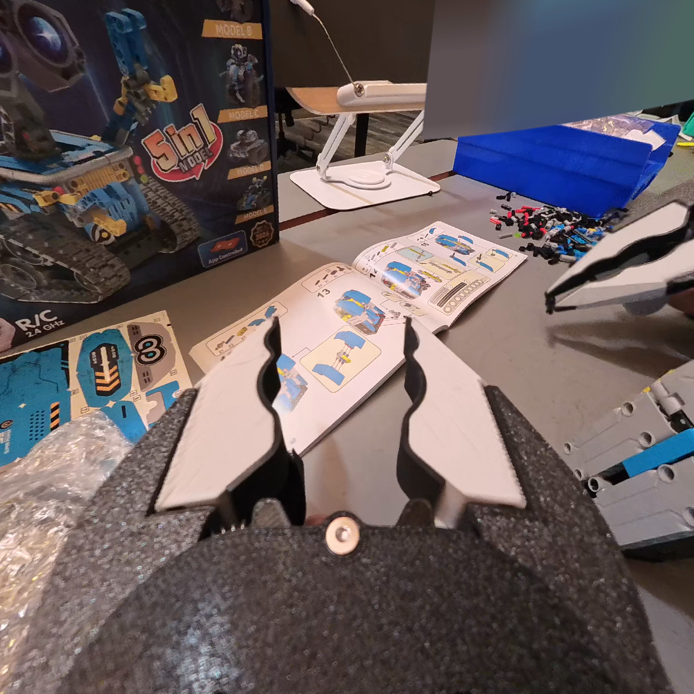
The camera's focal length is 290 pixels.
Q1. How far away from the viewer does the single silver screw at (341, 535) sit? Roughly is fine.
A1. approximately 5 cm

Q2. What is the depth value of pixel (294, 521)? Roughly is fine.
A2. approximately 16 cm

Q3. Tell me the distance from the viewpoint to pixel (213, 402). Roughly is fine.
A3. approximately 8 cm

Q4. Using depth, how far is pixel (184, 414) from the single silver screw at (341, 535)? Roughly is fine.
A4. approximately 5 cm

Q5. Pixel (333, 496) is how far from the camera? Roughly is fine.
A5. approximately 17 cm

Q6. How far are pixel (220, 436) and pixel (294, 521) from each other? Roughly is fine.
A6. approximately 11 cm

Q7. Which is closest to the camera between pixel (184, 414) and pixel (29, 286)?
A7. pixel (184, 414)

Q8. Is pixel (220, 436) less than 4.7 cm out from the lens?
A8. no

